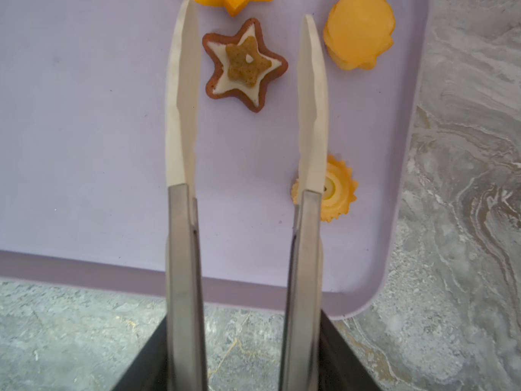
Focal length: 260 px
the lilac tray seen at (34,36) lateral side vs the fingertips: Left
forward distance from fingertips along the gripper's pointing direction to the brown star cookie: 101 mm
offset from gripper axis to the brown star cookie: 5 mm left and 75 mm up
tool tip to the lilac tray along axis: 110 mm
up-down alignment to the lilac tray, tool frame: 90 mm up
